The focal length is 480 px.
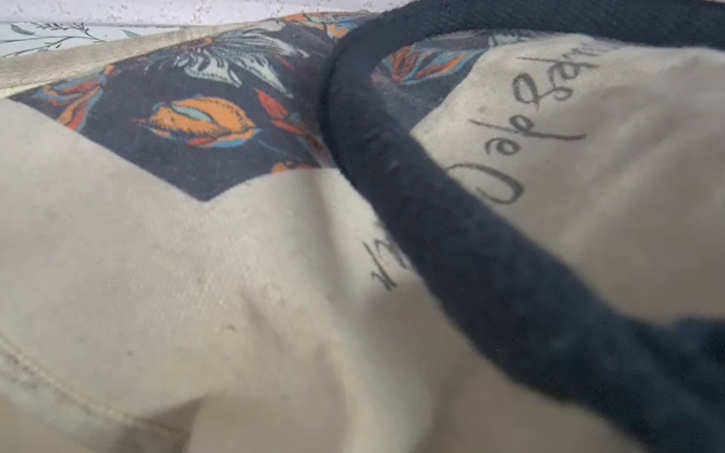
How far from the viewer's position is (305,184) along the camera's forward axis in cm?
11.5

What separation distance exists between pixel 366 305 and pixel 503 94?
8.3 centimetres

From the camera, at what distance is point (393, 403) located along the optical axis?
0.082m

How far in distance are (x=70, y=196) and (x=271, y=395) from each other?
0.202 ft

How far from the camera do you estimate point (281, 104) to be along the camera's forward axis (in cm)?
13.7

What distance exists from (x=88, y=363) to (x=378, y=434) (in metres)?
0.051

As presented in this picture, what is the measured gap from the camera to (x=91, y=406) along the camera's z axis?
77 mm

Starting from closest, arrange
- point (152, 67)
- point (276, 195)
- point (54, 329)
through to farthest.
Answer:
point (54, 329)
point (276, 195)
point (152, 67)

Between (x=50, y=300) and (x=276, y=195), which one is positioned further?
(x=276, y=195)

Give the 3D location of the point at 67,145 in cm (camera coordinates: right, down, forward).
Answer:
(-7.3, -1.9, 10.6)

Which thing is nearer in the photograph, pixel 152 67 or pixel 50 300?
pixel 50 300

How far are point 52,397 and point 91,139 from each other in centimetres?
6.1

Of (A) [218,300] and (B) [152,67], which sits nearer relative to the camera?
(A) [218,300]

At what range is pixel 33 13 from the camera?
1.325 ft

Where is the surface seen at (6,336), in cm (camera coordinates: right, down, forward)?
(-6.7, 2.0, 7.8)

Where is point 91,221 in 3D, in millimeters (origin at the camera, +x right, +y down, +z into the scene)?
(-58, -1, 94)

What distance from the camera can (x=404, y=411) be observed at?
0.269ft

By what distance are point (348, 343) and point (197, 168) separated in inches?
2.04

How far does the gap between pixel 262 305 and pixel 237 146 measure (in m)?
0.044

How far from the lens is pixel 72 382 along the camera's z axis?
3.05 inches

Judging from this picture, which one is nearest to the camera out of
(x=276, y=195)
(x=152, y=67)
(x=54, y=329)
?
(x=54, y=329)

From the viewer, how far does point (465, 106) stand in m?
0.154

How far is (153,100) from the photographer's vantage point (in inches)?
4.80
